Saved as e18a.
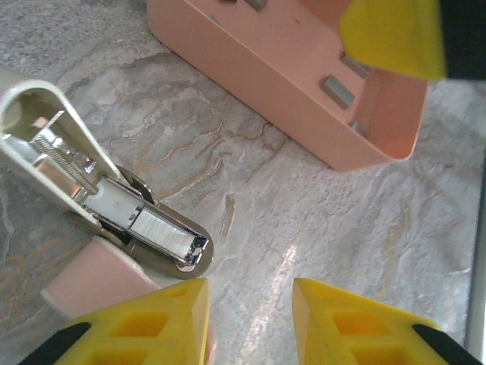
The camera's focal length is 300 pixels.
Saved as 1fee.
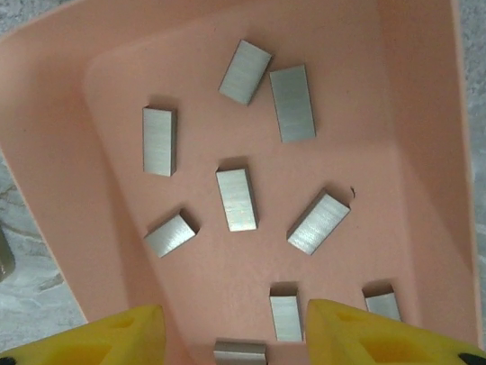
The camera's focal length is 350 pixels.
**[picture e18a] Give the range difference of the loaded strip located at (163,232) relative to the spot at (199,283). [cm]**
4.6 centimetres.

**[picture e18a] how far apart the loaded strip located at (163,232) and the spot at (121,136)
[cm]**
They're about 5.7 centimetres apart.

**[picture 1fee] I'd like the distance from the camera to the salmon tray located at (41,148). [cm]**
11.4 centimetres or so.

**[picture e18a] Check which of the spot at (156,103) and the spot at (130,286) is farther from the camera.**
The spot at (156,103) sits farther back.

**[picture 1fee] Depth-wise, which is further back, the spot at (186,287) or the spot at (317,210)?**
The spot at (186,287) is further away.

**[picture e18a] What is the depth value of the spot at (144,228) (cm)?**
The spot at (144,228) sits about 12.7 centimetres away.

